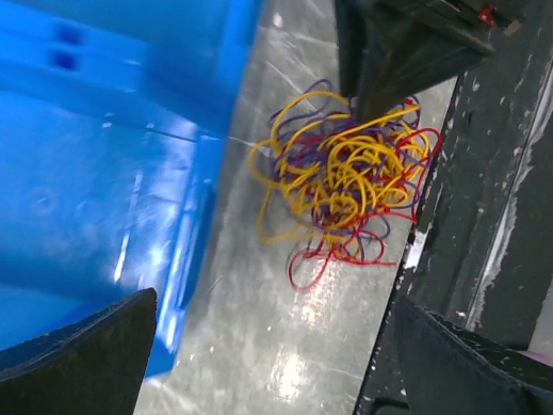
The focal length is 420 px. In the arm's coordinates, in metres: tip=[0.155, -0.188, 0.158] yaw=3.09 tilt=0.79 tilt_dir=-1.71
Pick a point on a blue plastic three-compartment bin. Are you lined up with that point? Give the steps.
Blue plastic three-compartment bin: at (39, 133)
Spot straight below the gripper: (264, 257)
Error right in the picture ~ -0.149 m
Error up in the picture ~ 0.082 m
Picture right, in the arm's axes = (cos(yaw), sin(yaw)) = (cos(3.09), sin(3.09)) = (-0.999, 0.052)
Picture up, in the arm's axes = (-sin(yaw), cos(yaw)) = (-0.052, -0.999)
Move = error right * picture right + error up * picture up = -0.149 * (-0.999, 0.052) + 0.082 * (-0.052, -0.999) = (0.145, -0.090) m
Target = tip + move = (0.155, -0.188) + (0.145, -0.090) = (0.300, -0.278) m
Distance to move = sqrt(0.145**2 + (-0.090)**2) = 0.171 m
Lined up (within 0.02 m)? 0.171 >= 0.02, so no
